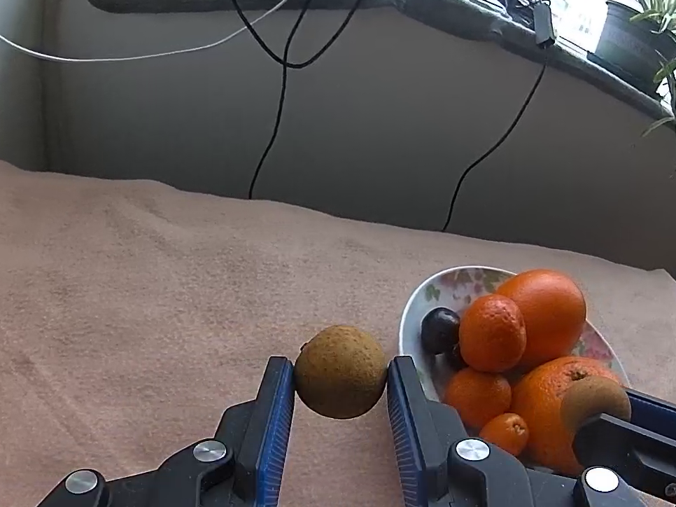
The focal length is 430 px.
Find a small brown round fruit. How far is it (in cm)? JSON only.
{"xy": [343, 366], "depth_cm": 11.3}
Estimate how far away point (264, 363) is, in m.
0.230
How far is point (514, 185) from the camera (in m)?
0.520
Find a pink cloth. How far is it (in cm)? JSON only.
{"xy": [52, 325], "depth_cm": 20.1}
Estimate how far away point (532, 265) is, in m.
0.383
